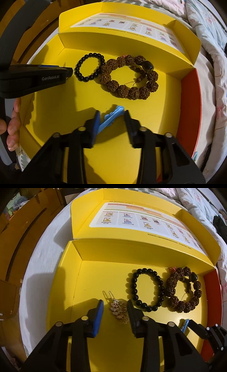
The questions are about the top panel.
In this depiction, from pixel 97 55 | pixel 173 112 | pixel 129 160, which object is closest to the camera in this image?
pixel 129 160

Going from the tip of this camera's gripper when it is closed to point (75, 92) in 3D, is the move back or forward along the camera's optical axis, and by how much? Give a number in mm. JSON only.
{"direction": "forward", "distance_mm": 19}

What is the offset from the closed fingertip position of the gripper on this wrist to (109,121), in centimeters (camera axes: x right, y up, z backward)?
(-0.5, -0.7, 1.2)

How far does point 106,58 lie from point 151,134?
16.2 centimetres

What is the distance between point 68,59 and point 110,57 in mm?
102

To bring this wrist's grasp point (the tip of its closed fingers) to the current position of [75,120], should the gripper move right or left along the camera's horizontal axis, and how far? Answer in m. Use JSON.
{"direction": "left", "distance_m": 0.061}

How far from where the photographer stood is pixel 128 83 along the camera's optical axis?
15.3cm

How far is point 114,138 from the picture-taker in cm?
11.7

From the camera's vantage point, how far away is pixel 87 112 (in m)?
0.134

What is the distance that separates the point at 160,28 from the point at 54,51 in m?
0.306

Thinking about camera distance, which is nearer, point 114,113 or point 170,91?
point 114,113

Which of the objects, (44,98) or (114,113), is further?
(44,98)

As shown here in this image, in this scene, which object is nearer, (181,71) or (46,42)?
(181,71)

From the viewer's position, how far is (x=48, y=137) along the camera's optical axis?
0.381 ft

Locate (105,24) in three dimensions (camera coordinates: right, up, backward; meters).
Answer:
(-0.016, 0.158, -0.164)

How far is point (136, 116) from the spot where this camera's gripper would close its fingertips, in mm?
37

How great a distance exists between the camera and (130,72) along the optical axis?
16.2 cm

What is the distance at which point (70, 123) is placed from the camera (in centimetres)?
12.7

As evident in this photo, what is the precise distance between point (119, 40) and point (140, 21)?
146mm

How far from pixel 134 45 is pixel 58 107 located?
0.180 m

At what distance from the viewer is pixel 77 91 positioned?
15.0 centimetres

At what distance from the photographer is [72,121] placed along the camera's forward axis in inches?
5.06

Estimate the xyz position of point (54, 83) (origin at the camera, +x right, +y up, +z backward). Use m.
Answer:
(-0.058, 0.008, -0.075)

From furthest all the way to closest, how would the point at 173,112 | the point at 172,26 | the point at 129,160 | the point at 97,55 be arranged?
the point at 172,26 > the point at 97,55 > the point at 173,112 > the point at 129,160

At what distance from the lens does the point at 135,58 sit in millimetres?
154

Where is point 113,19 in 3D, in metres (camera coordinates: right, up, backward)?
(0.004, 0.203, -0.188)

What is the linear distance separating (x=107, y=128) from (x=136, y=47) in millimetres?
147
